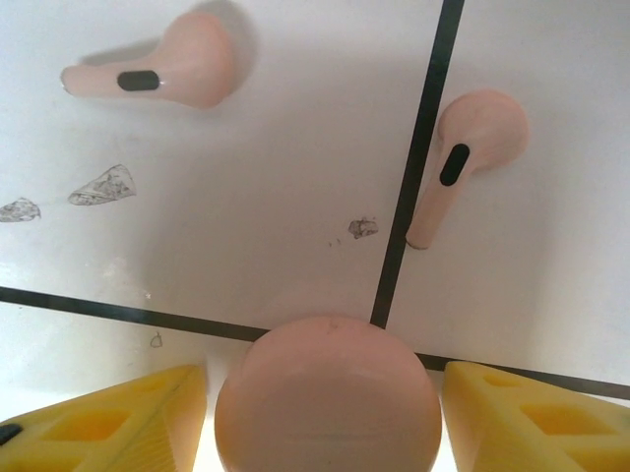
Prompt: Please compare the surface at (465,274) and the surface at (150,456) and say which is nearer to the camera.
Response: the surface at (150,456)

Prompt: What distance separates the surface at (199,310) from the camera? Give it in centimetres. Round it.
Response: 9 cm

Prompt: What distance is the surface at (222,266) from the camera at? Give it in centimetres. Round it.
Response: 9 cm

